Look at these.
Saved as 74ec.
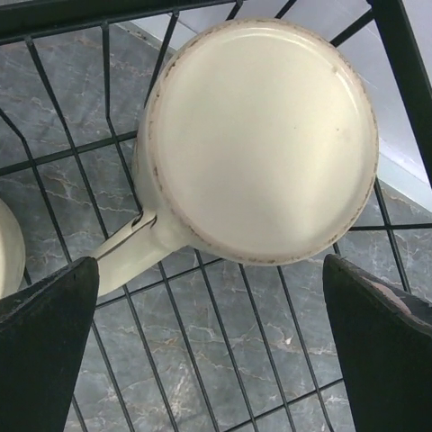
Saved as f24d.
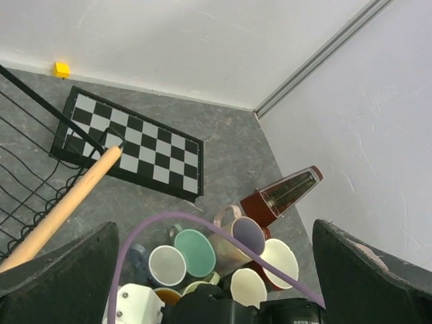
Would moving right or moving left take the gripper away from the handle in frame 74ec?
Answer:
right
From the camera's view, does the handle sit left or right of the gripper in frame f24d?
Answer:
left
